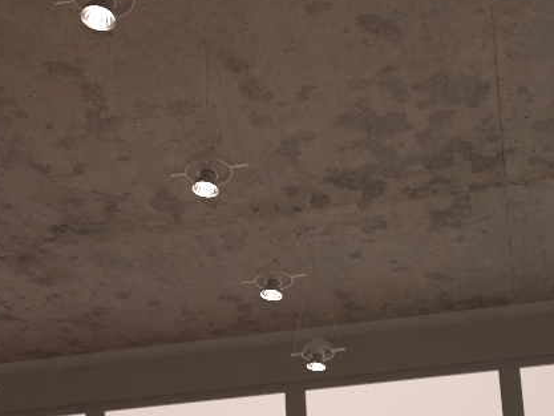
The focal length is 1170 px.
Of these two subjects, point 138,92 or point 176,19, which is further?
point 138,92

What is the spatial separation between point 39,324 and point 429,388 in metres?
1.87

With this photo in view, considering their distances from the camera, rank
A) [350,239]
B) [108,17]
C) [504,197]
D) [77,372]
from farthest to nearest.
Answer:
1. [77,372]
2. [350,239]
3. [504,197]
4. [108,17]

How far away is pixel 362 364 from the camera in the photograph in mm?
5531

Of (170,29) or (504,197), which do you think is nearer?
(170,29)

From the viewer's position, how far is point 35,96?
148 inches

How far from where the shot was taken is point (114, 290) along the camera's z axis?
5193 millimetres

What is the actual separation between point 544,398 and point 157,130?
93.4 inches

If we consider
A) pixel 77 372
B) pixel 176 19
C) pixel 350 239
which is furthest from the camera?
pixel 77 372

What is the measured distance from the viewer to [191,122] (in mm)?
3946

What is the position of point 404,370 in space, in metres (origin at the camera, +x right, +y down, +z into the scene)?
(0.60, 0.76, 5.51)

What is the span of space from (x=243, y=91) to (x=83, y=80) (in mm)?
494

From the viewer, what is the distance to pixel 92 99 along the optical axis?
3.79m

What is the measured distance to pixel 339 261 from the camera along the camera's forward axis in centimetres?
500

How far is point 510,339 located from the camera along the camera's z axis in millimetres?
5421

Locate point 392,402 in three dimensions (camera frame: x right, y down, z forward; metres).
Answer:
(0.55, 0.90, 5.46)

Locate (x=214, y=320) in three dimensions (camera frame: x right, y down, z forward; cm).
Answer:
(-30, 53, 558)

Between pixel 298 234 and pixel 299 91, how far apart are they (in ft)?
3.47

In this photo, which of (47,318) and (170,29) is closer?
(170,29)

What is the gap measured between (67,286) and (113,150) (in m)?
1.22

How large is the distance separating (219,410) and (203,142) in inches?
77.5

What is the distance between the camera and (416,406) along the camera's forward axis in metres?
5.43

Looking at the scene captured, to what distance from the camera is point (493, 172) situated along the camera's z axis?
4334 mm
